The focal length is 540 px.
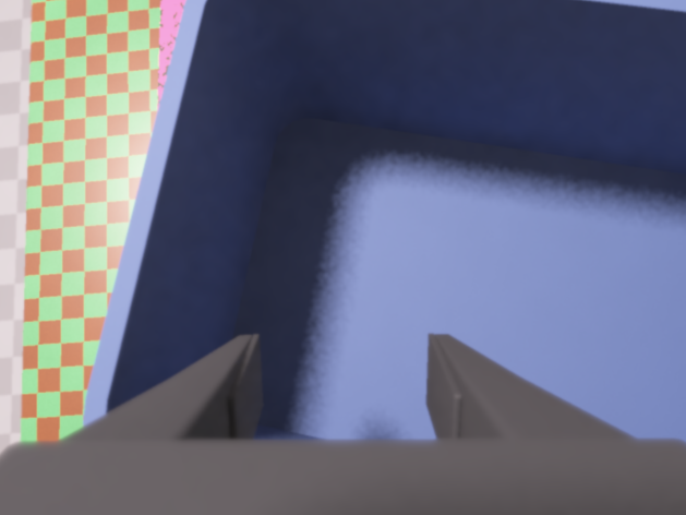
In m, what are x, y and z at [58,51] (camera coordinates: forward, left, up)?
(0.223, 0.118, 0.085)

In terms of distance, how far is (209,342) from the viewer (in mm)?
169

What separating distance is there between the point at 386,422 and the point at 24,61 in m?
1.011

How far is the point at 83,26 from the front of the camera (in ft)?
0.736

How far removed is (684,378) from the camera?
0.181 m

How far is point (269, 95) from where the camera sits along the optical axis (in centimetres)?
18.1

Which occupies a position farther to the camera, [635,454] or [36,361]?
[36,361]

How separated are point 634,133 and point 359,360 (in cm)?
11.5

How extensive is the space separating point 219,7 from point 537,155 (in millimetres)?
123

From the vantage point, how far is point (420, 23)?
0.137 m

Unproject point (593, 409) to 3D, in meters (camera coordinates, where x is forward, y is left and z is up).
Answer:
(0.181, -0.085, -0.051)

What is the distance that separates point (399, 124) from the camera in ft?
0.649

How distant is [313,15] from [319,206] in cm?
7.3

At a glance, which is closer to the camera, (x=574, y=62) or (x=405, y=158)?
(x=574, y=62)

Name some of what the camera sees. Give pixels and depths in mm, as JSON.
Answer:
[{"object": "bin", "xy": [435, 201], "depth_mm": 198}]

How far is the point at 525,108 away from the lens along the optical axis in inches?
6.64

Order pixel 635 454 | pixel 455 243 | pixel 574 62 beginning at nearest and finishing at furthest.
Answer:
1. pixel 635 454
2. pixel 574 62
3. pixel 455 243

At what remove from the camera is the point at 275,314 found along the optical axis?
0.195 m
